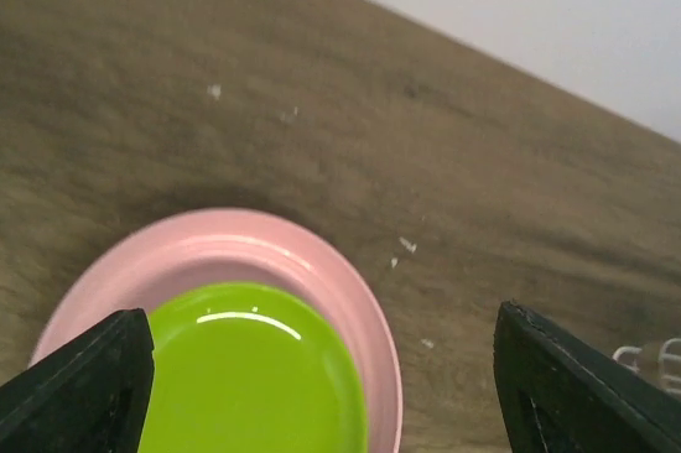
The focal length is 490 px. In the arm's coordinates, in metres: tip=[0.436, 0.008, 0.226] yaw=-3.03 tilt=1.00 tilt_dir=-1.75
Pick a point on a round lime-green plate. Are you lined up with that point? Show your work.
Round lime-green plate: at (258, 378)
Going straight down, the gripper lands at: (171, 392)
Offset right in the image ≈ 0.047 m
Offset up in the image ≈ 0.009 m
Image right, in the arm's axes = (cos(yaw), sin(yaw)) = (cos(-3.03), sin(-3.03)) = (-0.994, -0.111)
Image up, in the arm's axes = (-sin(yaw), cos(yaw)) = (0.111, -0.994)
Move = offset right · image right + offset up · image up = 0.047 · (-0.994, -0.111) + 0.009 · (0.111, -0.994) = (-0.046, -0.014) m
Goal = tip + move = (0.436, 0.008) + (-0.046, -0.014) = (0.390, -0.006) m
Distance to move = √((-0.046)² + (-0.014)²) = 0.048 m
Lined up (within 0.02 m)? 0.048 ≥ 0.02, so no
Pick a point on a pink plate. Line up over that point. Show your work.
Pink plate: at (195, 249)
Going straight down, the gripper lands at: (171, 392)
Offset right in the image ≈ 0.002 m
Offset up in the image ≈ 0.078 m
Image right, in the arm's axes = (cos(yaw), sin(yaw)) = (cos(-3.03), sin(-3.03)) = (-0.994, -0.111)
Image up, in the arm's axes = (-sin(yaw), cos(yaw)) = (0.111, -0.994)
Move = offset right · image right + offset up · image up = 0.002 · (-0.994, -0.111) + 0.078 · (0.111, -0.994) = (0.007, -0.078) m
Goal = tip + move = (0.436, 0.008) + (0.007, -0.078) = (0.443, -0.070) m
Distance to move = √(0.007² + (-0.078)²) = 0.078 m
Lined up before moving (within 0.02 m)? 0.078 ≥ 0.02, so no
